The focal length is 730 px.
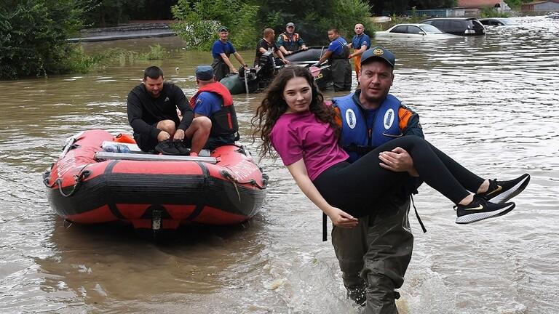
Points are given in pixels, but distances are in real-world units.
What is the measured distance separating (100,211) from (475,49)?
2490cm

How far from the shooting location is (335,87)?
17.0 m

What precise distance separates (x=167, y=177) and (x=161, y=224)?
0.54 metres

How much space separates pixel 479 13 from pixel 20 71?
5282cm

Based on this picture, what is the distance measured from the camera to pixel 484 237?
22.1 ft

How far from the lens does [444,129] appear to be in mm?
11711

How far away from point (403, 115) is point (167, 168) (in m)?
2.61

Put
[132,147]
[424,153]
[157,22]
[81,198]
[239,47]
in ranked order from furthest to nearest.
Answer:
[157,22]
[239,47]
[132,147]
[81,198]
[424,153]

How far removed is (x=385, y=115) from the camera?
4035 millimetres

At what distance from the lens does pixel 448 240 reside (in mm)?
6684

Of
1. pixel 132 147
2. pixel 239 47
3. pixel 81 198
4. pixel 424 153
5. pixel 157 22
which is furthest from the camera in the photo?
pixel 157 22

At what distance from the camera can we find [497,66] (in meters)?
21.8

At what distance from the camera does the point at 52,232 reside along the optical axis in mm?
6996

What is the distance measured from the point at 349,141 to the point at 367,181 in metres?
0.33

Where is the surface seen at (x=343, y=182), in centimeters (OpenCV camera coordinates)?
(34, 14, 388)

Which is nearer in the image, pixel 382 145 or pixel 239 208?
pixel 382 145

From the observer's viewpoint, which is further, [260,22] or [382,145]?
[260,22]

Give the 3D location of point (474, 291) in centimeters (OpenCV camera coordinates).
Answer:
(146, 101, 544)

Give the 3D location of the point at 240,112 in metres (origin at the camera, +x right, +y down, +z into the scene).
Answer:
(-0.76, -0.87, 14.22)

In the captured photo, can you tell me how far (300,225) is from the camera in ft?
23.9

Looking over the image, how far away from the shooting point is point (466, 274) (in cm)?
581

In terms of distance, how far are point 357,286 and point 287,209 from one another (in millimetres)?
3398

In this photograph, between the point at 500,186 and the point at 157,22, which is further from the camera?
the point at 157,22
